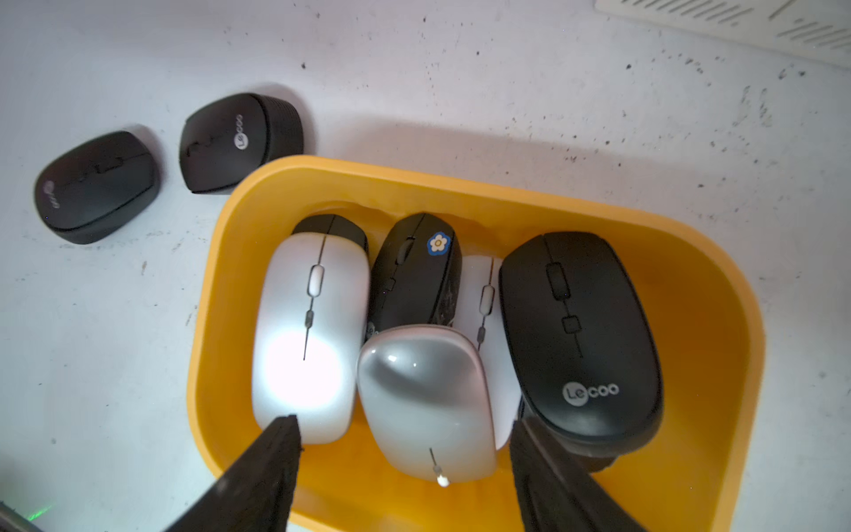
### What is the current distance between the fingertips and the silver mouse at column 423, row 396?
3.7 centimetres away.

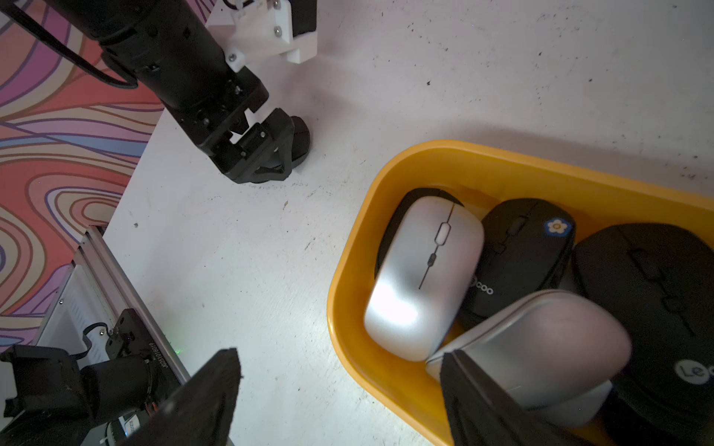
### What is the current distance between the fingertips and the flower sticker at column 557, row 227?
15.2 centimetres away.

